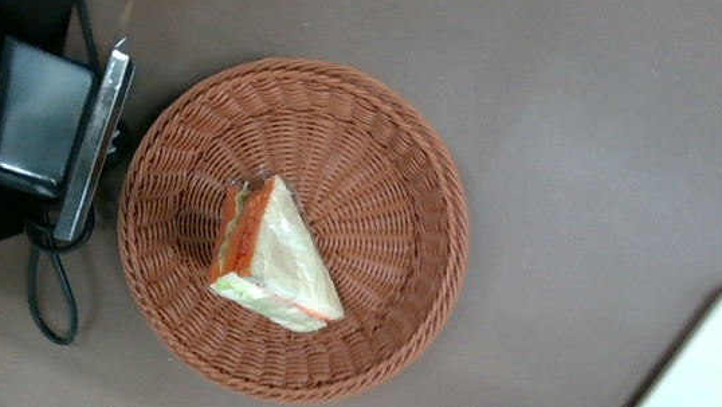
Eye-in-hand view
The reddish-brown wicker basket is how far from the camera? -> 453 millimeters
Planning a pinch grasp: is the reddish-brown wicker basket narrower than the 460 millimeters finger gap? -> Yes
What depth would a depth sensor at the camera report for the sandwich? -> 376 millimeters
